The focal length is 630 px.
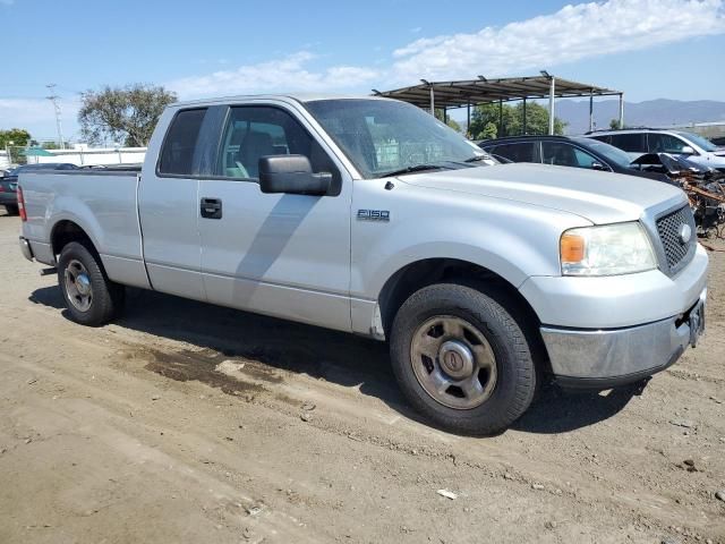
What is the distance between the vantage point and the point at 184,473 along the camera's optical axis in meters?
3.30

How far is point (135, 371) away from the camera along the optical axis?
4.84 m

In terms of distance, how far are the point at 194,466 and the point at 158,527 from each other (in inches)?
21.3

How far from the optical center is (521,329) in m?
3.31

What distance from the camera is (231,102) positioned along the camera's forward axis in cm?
464

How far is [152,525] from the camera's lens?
286 centimetres

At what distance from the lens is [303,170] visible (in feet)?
12.3

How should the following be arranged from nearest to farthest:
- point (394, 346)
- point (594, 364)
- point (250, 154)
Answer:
point (594, 364) → point (394, 346) → point (250, 154)

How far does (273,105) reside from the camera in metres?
4.34

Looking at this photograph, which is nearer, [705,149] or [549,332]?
[549,332]

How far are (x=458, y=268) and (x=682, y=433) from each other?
1.54 m

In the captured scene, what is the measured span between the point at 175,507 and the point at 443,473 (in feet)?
4.35

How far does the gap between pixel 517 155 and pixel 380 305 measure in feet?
24.8

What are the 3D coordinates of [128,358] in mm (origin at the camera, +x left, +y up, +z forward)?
(1899, -704, 5125)

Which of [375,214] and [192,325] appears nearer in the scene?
[375,214]

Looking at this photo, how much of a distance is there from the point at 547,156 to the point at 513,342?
25.3ft

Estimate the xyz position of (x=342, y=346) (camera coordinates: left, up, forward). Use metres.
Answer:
(0.16, -0.60, 5.12)

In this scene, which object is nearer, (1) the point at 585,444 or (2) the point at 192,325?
(1) the point at 585,444

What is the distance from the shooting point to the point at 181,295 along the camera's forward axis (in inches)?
196

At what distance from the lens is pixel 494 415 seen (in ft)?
11.2

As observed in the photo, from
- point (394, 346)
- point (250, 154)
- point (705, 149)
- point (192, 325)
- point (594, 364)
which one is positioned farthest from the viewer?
point (705, 149)

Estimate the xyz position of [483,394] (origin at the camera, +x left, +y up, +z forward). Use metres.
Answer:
(-0.66, -0.67, 3.46)

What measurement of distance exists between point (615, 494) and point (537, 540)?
1.80 ft
